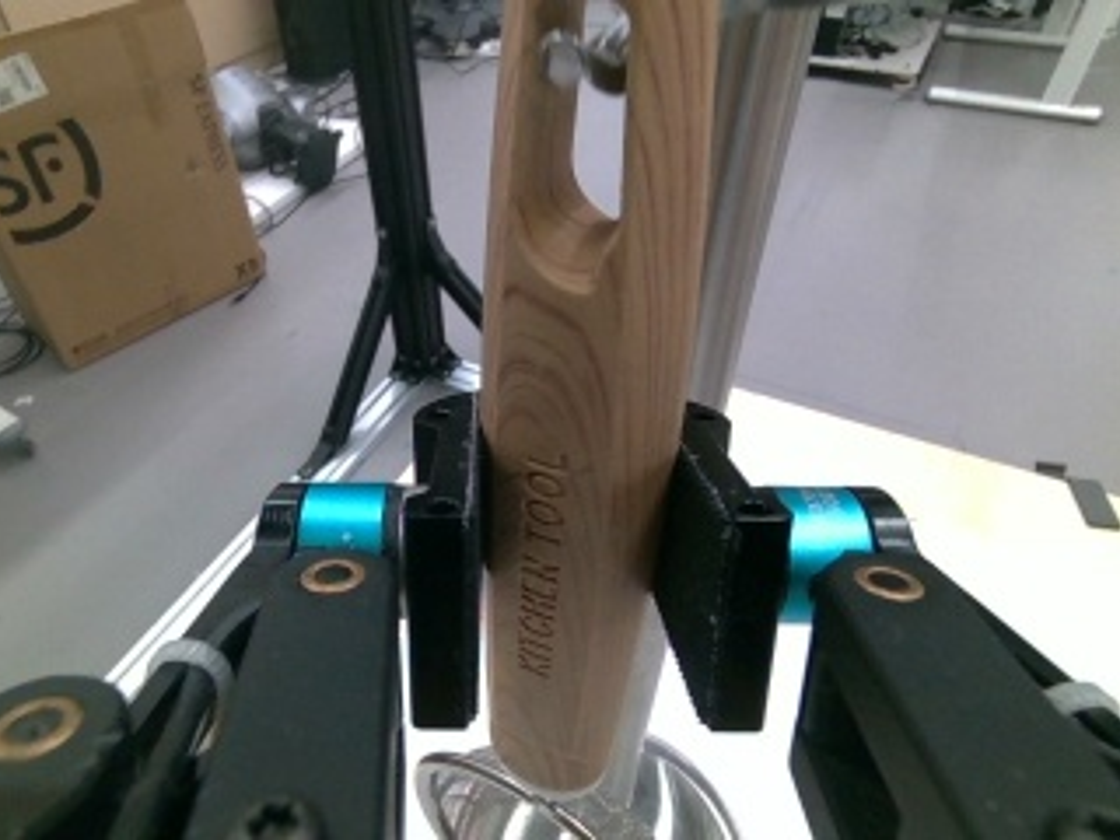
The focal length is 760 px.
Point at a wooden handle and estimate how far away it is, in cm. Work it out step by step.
Pixel: (589, 404)
Edges: (484, 387), (683, 400)
Apparent span = sqrt((683 - 484)^2 + (400 - 387)^2) = 199 px
Real span: about 2.4 cm
Depth = focal length * real span / apparent span = 760 * 2.4 / 199 = 9.2 cm
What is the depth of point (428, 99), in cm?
270.1
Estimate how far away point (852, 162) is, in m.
2.222
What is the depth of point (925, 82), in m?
2.639
